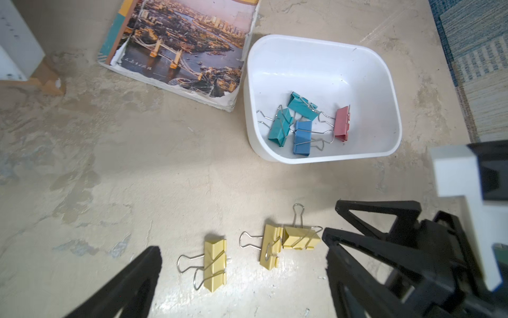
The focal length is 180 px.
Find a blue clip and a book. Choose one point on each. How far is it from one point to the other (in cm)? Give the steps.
Blue clip: at (299, 104), depth ≈ 28.4 cm
Book: at (177, 44), depth ≈ 24.6 cm
Gap in the image plane ≈ 19.1 cm
Depth gap = 28.4 - 24.6 = 3.8 cm
Distance = √(gap in the image plane² + depth gap²) = √(19.1² + 3.8²) = 19.5 cm
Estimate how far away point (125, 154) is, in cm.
22.1
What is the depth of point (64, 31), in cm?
22.2
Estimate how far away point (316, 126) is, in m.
0.31
